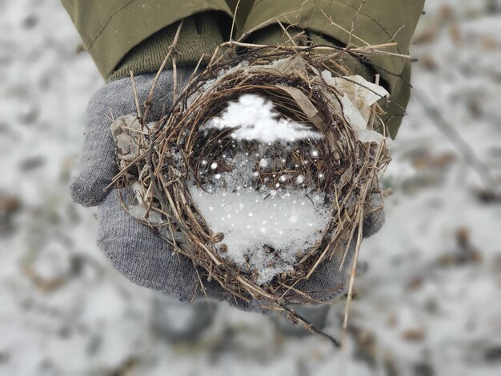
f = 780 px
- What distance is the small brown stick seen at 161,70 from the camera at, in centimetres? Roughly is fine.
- 44 centimetres
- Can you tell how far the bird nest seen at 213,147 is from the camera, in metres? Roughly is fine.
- 0.45 metres
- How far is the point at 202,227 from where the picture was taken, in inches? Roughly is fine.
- 17 inches
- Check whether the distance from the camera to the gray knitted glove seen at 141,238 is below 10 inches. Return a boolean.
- False
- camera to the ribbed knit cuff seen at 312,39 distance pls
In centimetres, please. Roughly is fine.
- 48 centimetres
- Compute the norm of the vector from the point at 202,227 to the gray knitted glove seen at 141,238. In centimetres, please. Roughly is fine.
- 4 centimetres
